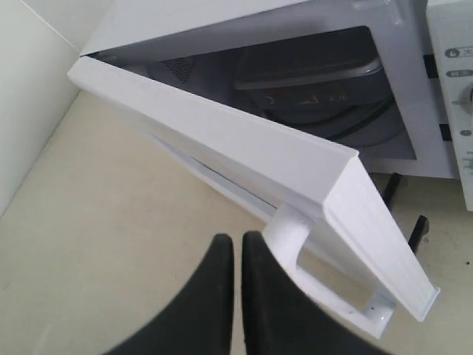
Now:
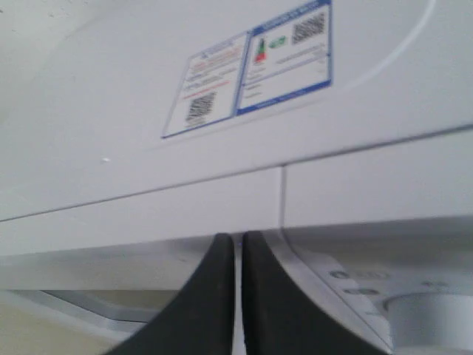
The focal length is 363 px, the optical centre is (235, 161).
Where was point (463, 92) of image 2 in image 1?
out of view
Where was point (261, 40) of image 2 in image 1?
out of view
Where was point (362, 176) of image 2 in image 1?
out of view
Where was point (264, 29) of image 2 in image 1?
out of view
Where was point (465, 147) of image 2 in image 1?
out of view
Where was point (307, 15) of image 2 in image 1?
out of view
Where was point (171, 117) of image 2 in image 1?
out of view
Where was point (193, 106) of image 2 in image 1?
out of view
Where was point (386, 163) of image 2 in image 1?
out of view
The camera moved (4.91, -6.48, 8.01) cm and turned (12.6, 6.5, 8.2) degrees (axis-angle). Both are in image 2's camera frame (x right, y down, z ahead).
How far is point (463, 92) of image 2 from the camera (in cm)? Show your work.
In image 1: out of view, so can't triangulate
Depth by eye ≈ 11.0 cm
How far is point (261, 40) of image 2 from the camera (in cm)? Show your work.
In image 1: out of view, so can't triangulate
Depth by eye ≈ 19.9 cm
